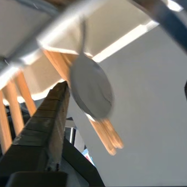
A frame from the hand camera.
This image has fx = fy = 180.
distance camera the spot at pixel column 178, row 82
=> approx. 7.4 in
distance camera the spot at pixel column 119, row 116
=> approx. 8.5 in
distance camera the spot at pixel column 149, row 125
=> approx. 7.7 in
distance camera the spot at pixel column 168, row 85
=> approx. 7.5 in
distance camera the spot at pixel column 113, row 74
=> approx. 8.8 in
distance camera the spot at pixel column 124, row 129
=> approx. 8.4 in
